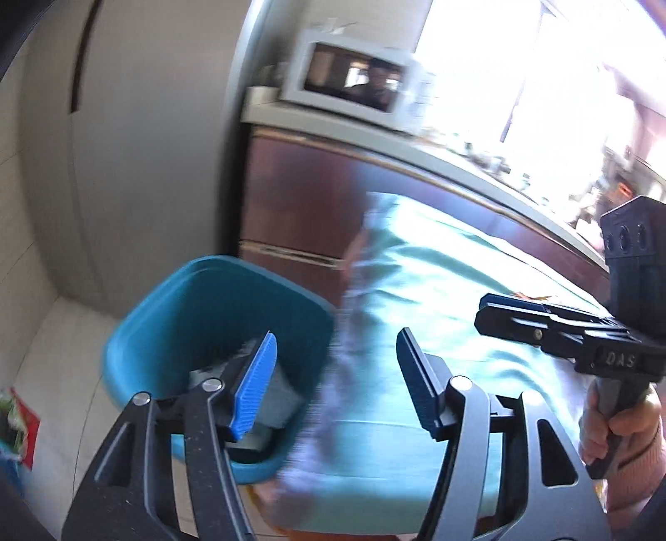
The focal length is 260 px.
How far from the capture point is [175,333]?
0.802ft

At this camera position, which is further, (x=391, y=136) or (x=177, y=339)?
(x=391, y=136)

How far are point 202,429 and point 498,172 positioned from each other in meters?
1.44

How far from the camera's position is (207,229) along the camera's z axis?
552mm

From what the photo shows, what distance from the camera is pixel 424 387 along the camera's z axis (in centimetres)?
7.7

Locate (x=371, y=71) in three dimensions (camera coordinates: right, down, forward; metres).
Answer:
(0.103, -0.571, 0.575)

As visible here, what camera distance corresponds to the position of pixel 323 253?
727 mm

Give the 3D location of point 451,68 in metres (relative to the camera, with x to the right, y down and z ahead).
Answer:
(0.543, -0.938, 0.824)

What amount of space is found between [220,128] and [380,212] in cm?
35.0

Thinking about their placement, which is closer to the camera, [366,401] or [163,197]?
[366,401]

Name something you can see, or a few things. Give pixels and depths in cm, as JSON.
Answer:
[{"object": "blue bin", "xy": [175, 316], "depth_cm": 23.9}, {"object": "table", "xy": [437, 291], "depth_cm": 24.1}]

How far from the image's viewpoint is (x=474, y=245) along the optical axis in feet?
1.23

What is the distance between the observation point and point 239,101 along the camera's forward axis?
44.2 cm

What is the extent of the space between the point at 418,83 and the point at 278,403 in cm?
84.9

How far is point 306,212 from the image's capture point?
645 millimetres

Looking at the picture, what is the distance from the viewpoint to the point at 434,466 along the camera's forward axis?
107mm

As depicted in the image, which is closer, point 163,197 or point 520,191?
point 163,197

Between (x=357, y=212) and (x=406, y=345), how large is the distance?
0.58 m
